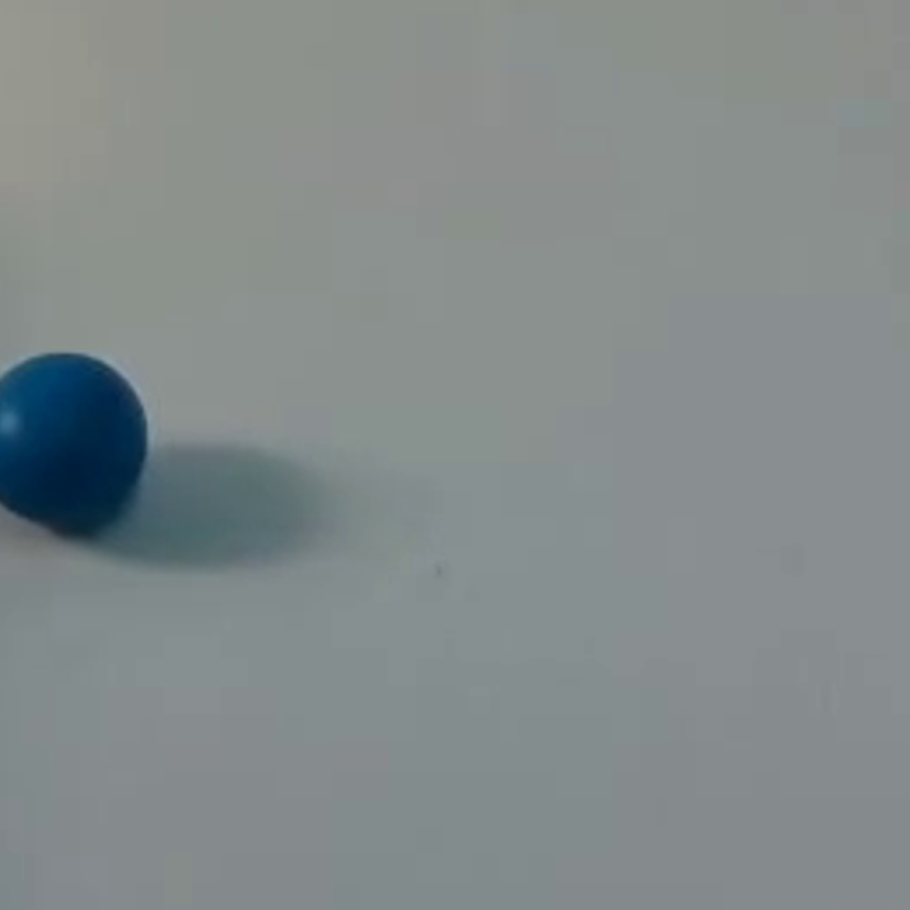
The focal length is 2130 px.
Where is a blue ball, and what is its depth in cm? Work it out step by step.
Pixel: (61, 446)
Edges: (29, 519), (94, 357)
Apparent size = √((94 - 29)² + (519 - 357)²) = 175 px
Physical size ≈ 4.2 cm
Distance from the camera = focal length × physical size / apparent size = 2130 × 4.2 / 175 = 51.1 cm
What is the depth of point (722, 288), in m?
0.57
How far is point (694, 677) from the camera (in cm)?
48.3
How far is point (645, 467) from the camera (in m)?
0.53
